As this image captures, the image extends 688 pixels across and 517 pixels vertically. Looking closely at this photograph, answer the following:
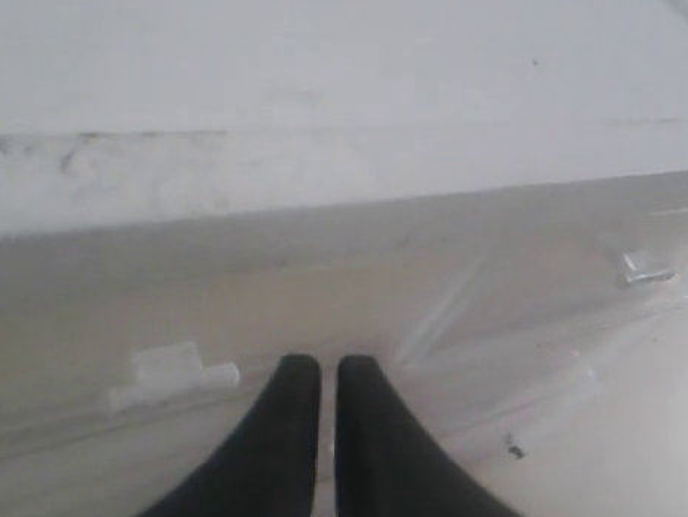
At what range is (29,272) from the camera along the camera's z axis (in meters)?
0.102

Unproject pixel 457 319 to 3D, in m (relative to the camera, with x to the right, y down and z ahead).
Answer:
(0.035, 0.019, 0.230)

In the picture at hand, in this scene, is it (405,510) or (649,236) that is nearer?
(405,510)

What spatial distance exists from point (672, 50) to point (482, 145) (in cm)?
14.0

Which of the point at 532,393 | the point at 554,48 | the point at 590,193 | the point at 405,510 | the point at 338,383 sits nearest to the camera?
the point at 405,510

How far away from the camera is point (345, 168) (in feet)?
0.437

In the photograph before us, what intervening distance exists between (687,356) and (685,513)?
0.447ft

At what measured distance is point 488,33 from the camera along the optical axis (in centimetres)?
21.0

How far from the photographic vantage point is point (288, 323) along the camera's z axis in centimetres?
17.9

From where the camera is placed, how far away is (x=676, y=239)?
0.271 meters

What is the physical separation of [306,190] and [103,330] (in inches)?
1.98

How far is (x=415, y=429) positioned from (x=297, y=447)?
16 millimetres

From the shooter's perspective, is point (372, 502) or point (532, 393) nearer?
point (372, 502)

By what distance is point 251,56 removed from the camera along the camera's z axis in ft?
0.511

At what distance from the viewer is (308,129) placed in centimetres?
13.6

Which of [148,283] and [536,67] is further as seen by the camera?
[536,67]

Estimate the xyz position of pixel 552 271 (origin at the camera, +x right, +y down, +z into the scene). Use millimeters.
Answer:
(67, 4, 236)

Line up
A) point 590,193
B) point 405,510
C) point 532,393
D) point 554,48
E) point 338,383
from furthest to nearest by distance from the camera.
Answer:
1. point 532,393
2. point 554,48
3. point 590,193
4. point 338,383
5. point 405,510

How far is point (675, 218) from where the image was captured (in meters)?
0.251

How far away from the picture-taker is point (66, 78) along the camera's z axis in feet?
0.424

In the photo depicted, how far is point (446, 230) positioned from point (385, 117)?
0.091 ft

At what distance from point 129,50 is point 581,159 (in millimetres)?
103

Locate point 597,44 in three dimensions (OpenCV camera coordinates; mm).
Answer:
(82, -69, 237)
